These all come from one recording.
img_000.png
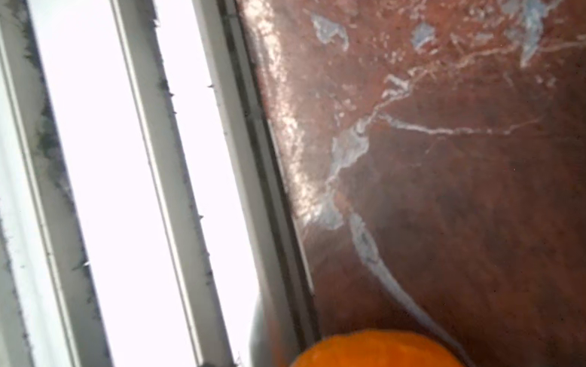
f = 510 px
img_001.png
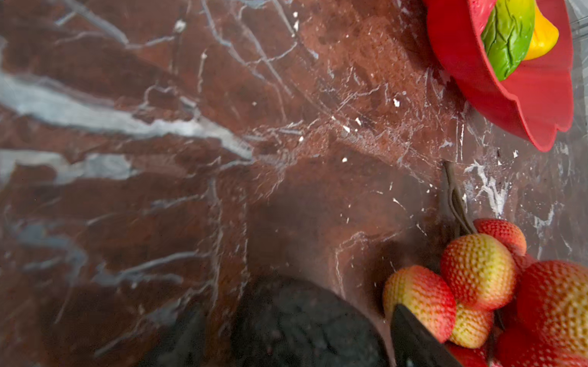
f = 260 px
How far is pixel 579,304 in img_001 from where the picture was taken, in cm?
11.1 cm or so.
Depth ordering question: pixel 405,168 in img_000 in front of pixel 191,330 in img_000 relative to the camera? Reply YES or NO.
YES
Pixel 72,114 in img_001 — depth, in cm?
I'd say 8.2 cm.
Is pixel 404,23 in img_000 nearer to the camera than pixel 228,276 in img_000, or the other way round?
Pretty sure it's pixel 404,23 in img_000.
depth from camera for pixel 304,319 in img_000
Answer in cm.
Estimated at 11.8 cm.
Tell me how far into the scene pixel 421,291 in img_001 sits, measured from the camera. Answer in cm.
13.2 cm, roughly.
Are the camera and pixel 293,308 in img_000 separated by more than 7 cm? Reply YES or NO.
YES
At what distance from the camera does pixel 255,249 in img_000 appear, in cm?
I'd estimate 11.8 cm.
